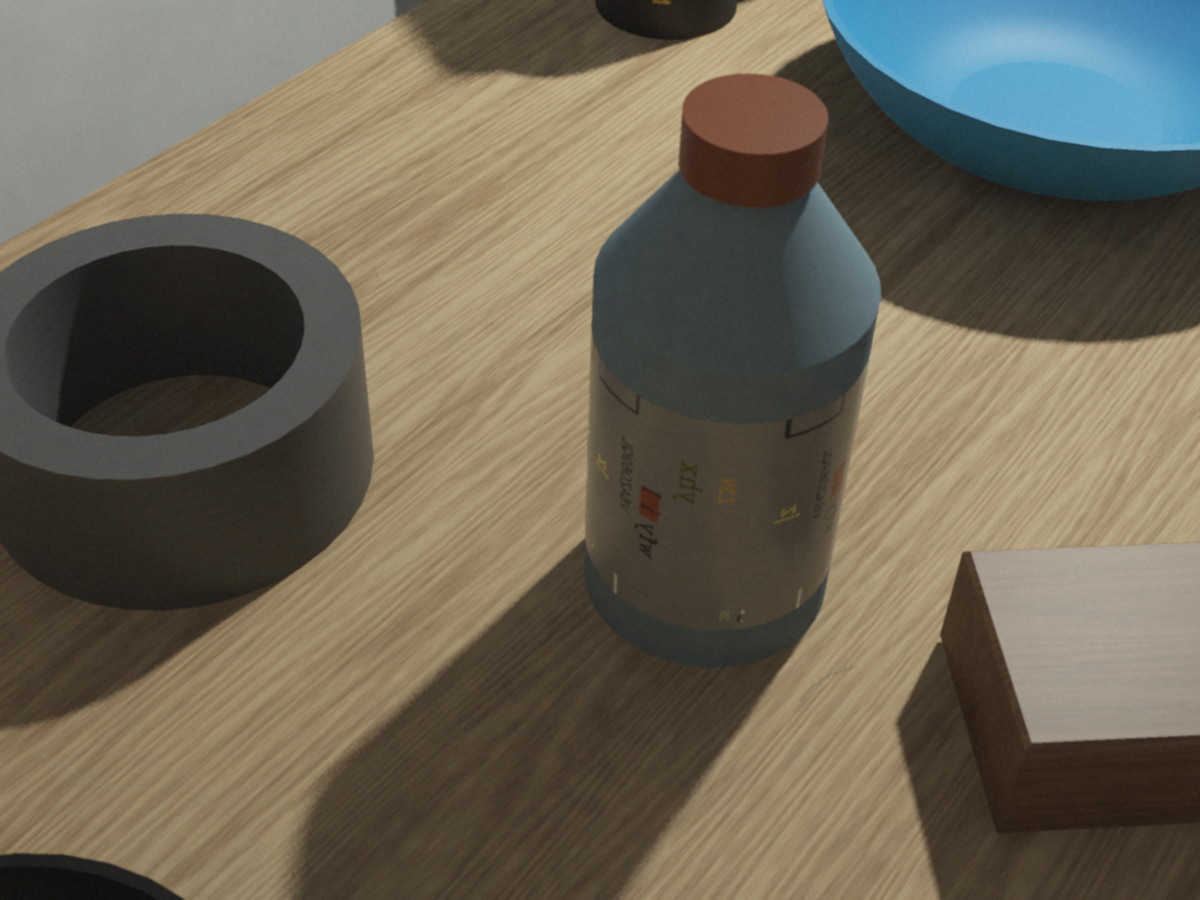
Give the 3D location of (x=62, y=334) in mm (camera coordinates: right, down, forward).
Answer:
(-148, -32, 451)

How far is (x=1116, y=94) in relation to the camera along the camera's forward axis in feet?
1.977

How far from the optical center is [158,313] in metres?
0.467

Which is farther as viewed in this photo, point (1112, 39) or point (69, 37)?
point (69, 37)

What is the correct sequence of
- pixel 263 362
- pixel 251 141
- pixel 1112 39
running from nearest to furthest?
pixel 263 362 → pixel 251 141 → pixel 1112 39

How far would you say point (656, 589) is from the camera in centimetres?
39.7

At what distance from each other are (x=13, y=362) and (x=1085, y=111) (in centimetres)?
38.1

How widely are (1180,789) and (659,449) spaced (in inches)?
5.56

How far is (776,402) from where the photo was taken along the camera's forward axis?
0.350 m

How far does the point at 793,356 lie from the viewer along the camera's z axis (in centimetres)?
34.5

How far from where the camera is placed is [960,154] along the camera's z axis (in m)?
0.527

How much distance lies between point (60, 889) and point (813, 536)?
0.184 metres

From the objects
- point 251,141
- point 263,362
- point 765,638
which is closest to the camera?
point 765,638

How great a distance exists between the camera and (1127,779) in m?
0.367

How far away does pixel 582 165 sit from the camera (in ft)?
1.863

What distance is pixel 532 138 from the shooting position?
0.579 metres

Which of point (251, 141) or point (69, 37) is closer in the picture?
point (251, 141)

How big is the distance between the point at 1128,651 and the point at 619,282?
144 mm

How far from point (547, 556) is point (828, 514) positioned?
8.4 cm

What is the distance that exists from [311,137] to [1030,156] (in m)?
0.245

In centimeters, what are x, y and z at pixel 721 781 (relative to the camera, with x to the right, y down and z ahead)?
(2.9, 7.9, 38.9)

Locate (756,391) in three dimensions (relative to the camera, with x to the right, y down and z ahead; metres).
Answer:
(0.033, -0.012, 0.347)

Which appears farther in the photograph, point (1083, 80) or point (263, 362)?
point (1083, 80)
